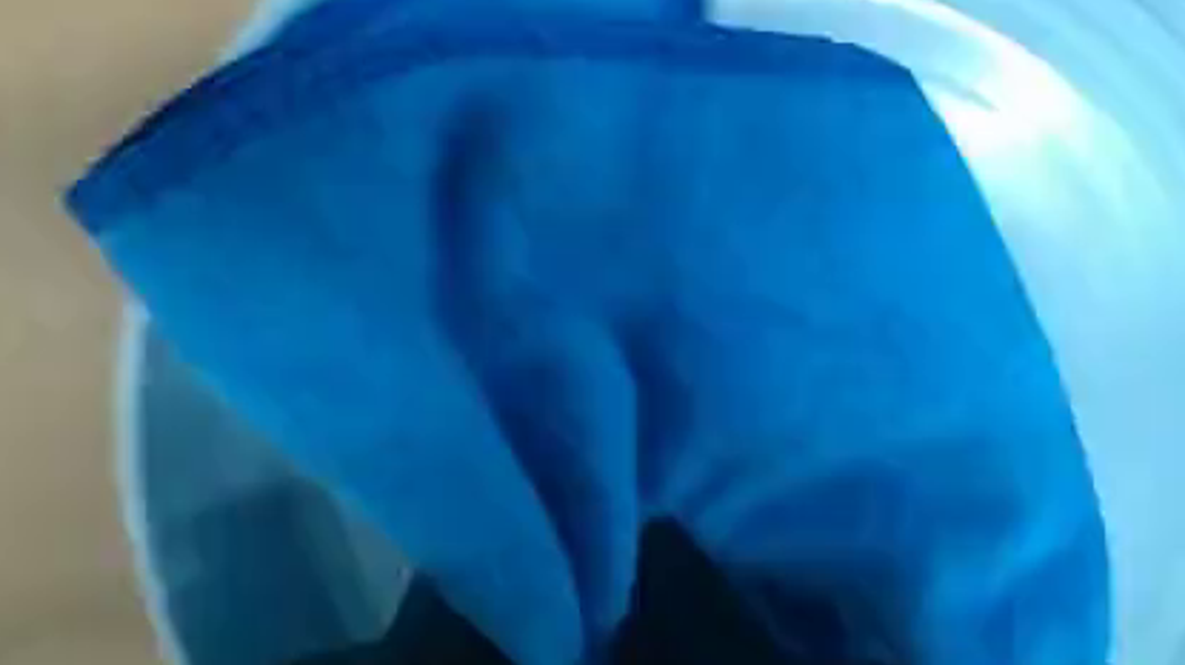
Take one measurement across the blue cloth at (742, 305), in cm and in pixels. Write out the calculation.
Physical size ~ 8.8 cm
Endpoints: (349, 499), (974, 191)
Size in the image = sqrt((974 - 349)**2 + (499 - 191)**2) = 697 px
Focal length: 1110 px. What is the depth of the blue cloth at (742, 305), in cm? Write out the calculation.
Depth = focal length * physical size / size in the image = 1110 * 8.8 / 697 = 14.0 cm
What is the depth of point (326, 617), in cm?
18.0
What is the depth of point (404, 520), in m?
0.124
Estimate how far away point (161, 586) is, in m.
0.163
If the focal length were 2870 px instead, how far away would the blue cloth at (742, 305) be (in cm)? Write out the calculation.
Depth = focal length * physical size / size in the image = 2870 * 8.8 / 697 = 36.2 cm
